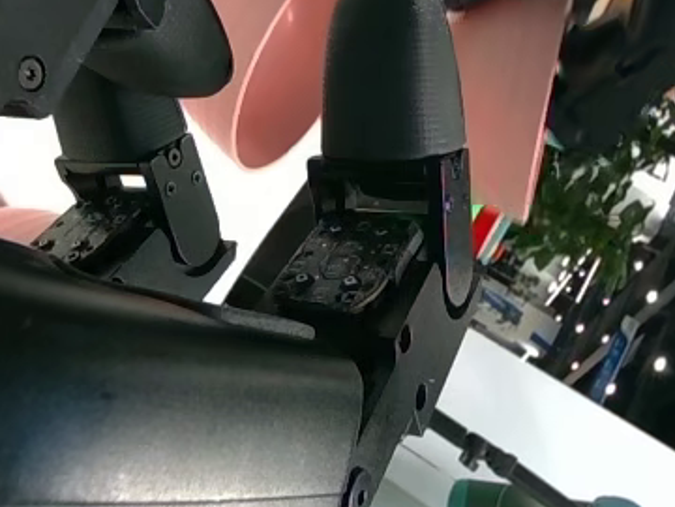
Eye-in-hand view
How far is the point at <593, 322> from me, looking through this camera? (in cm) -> 556.5 cm
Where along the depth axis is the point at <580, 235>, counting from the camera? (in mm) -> 3766 mm
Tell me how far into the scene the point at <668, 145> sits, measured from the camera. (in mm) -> 3775 mm
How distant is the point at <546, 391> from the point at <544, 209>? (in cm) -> 177.1 cm
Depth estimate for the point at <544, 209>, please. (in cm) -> 373.5 cm
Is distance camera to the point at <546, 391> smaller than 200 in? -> Yes
